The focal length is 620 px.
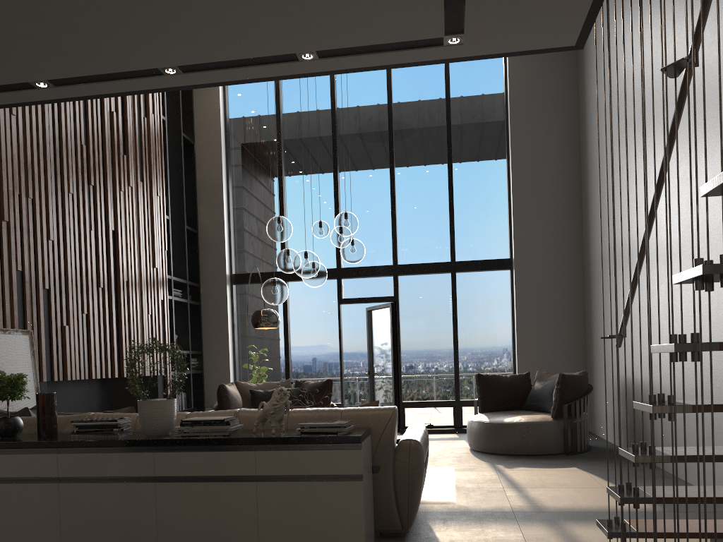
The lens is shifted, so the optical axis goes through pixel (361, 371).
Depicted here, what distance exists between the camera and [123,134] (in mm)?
7047

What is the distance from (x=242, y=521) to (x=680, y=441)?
385cm

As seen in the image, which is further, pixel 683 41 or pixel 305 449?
pixel 683 41

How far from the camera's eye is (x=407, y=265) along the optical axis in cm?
920

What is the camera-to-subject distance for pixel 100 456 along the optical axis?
3428mm

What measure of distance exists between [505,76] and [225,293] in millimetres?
5191

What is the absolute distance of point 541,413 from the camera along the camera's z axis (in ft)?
23.7

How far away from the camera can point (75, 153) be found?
6120mm

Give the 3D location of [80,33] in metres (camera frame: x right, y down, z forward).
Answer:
(-1.30, -1.56, 2.86)

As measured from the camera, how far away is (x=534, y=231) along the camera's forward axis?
877 centimetres

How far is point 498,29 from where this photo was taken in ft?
9.69

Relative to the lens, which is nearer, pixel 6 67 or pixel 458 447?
pixel 6 67

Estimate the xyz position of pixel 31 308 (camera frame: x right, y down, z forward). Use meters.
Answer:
(-2.88, -0.55, 5.39)

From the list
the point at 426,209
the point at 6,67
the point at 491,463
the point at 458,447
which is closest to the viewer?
the point at 6,67

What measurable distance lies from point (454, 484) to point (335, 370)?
4460 millimetres

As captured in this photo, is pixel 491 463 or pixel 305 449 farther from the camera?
pixel 491 463

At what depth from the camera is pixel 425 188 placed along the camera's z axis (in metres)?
9.24

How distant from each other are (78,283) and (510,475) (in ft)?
14.9

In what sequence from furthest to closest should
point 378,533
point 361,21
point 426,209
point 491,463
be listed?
1. point 426,209
2. point 491,463
3. point 378,533
4. point 361,21

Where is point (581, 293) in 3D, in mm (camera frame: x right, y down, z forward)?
(3095, -1103, 8697)

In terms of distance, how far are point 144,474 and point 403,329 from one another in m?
6.33

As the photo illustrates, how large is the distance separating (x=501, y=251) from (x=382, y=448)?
6.24 meters

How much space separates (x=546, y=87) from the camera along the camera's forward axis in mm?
8706
